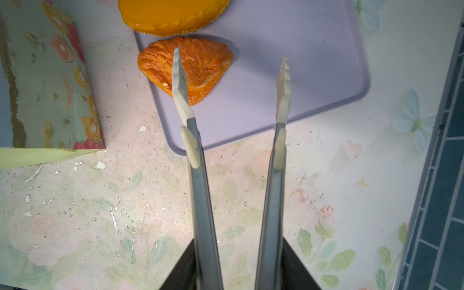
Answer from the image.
1. which way do i move the gripper sideways to line up with the paler orange pastry at (206, 56)?
left
2. Horizontally, relative to the lilac tray at (307, 30), is the paler orange pastry at (206, 56) left or right in the picture?
left
3. Does moving the gripper forward 0.4 m result in the fingertips passing the paler orange pastry at (206, 56)? (Y/N)
Y
